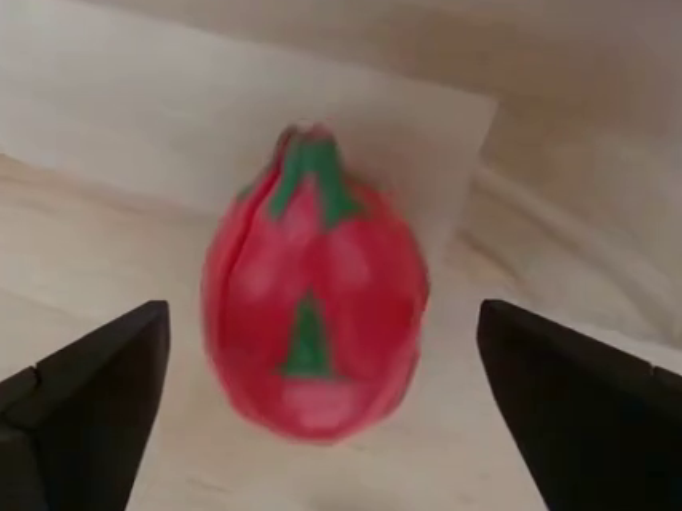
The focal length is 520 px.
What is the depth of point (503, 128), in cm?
11.1
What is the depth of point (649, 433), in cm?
6.5
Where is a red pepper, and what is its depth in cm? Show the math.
Position in the image: (313, 275)
Edge pixels: (291, 437), (336, 150)
Apparent size = √((336 − 291)² + (437 − 150)²) = 291 px
Real size ≈ 6.2 cm
Depth = focal length × real size ÷ apparent size = 520 × 6.2 ÷ 291 = 11.1 cm
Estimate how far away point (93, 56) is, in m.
0.13
